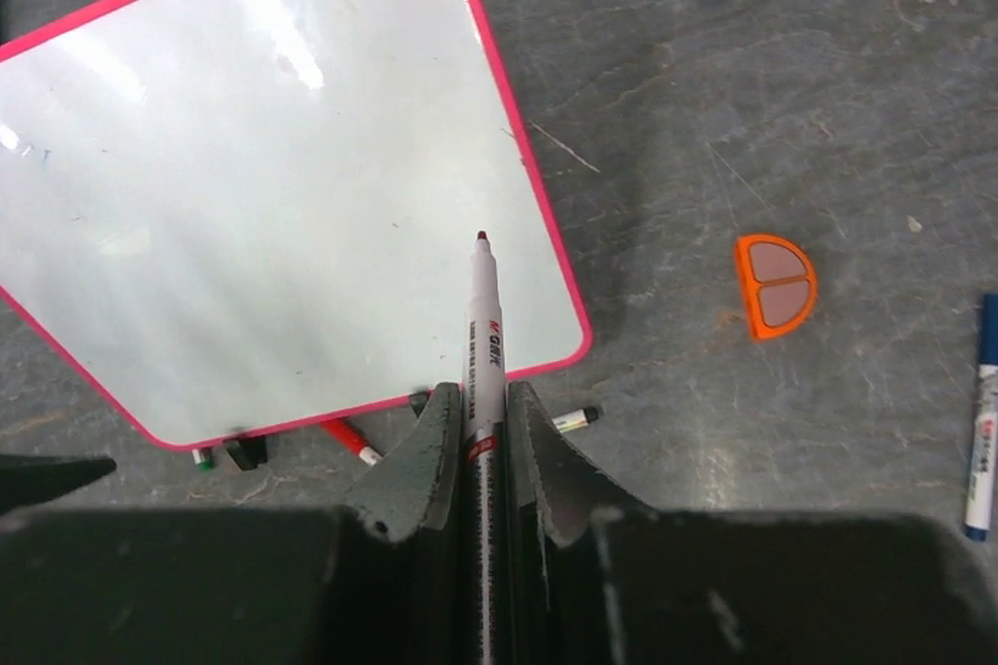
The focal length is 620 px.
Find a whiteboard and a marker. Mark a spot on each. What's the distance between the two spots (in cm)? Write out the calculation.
Whiteboard: at (217, 169), depth ≈ 33.1 cm
Marker: at (992, 334), depth ≈ 35.6 cm
Gap in the image plane ≈ 44.7 cm
Depth gap = 35.6 − 33.1 = 2.5 cm
Straight-line distance = √(gap in the image plane² + depth gap²) = √(44.7² + 2.5²) = 44.8 cm
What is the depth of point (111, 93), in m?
0.308
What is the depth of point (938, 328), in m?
0.372
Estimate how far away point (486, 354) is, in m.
0.146
